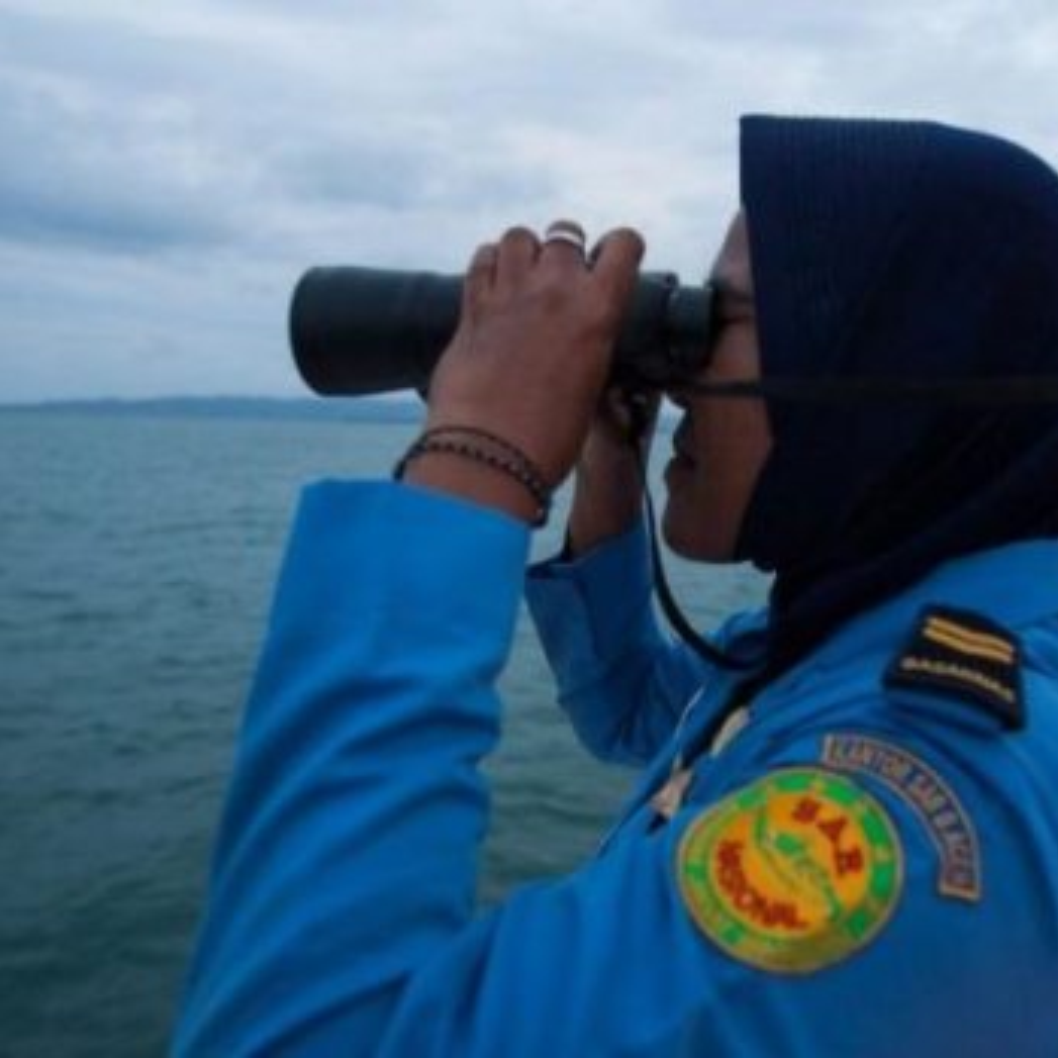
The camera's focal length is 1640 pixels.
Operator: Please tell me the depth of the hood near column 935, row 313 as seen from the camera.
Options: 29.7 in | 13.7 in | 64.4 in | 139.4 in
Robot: 29.7 in
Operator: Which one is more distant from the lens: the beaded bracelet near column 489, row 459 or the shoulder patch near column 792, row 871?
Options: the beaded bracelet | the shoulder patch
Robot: the beaded bracelet
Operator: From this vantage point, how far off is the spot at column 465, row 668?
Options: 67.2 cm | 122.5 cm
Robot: 67.2 cm
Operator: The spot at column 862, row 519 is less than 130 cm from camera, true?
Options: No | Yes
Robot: Yes
